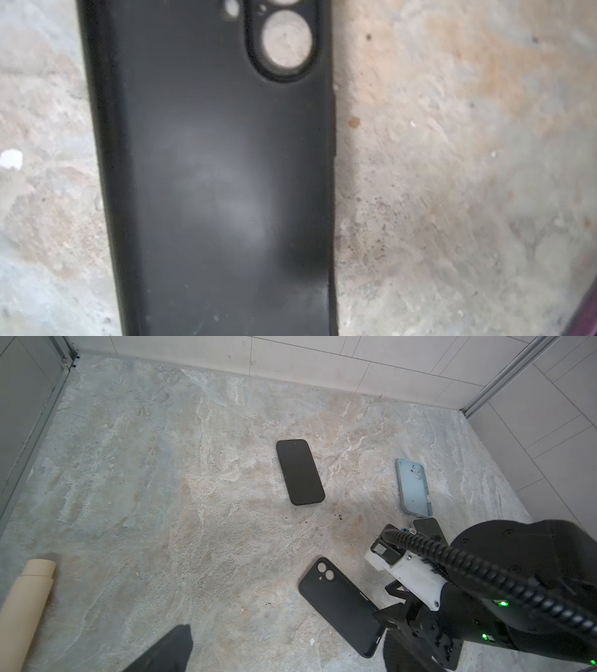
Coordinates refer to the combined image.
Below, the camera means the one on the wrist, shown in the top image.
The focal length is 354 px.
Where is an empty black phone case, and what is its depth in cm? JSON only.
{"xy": [209, 167], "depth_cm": 11.9}
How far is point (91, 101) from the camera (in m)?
0.11
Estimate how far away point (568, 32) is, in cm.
10.8
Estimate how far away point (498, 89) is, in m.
0.11
